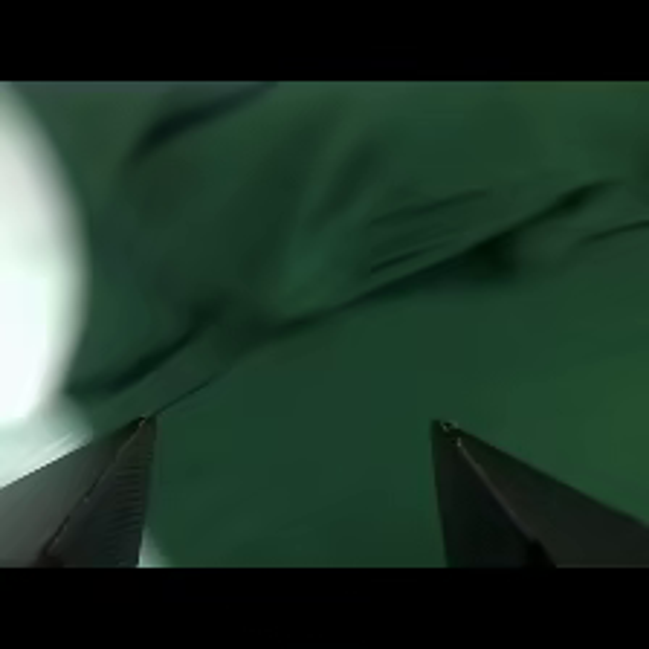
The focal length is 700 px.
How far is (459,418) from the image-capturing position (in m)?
0.36

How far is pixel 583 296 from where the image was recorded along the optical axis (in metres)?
0.36

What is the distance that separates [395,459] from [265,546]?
0.08m

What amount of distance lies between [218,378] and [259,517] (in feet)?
0.24

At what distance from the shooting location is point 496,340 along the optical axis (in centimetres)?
35.3

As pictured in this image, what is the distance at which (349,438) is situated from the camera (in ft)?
1.11

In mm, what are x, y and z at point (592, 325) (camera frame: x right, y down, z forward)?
(154, -5, 370)

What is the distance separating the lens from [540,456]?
0.38 metres

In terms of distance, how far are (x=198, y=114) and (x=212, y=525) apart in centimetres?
18.5

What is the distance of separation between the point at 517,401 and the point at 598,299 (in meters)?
0.07

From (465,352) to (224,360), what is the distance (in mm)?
122

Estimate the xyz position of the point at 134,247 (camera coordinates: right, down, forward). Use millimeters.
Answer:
(-68, -36, 284)

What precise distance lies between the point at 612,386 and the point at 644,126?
13.8 centimetres

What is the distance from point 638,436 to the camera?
0.40 meters

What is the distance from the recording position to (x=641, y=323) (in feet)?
1.25

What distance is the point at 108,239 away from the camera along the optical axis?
27.5cm

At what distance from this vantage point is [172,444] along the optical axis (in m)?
0.31

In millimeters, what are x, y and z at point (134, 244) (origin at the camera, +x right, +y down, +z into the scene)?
(-68, -37, 283)
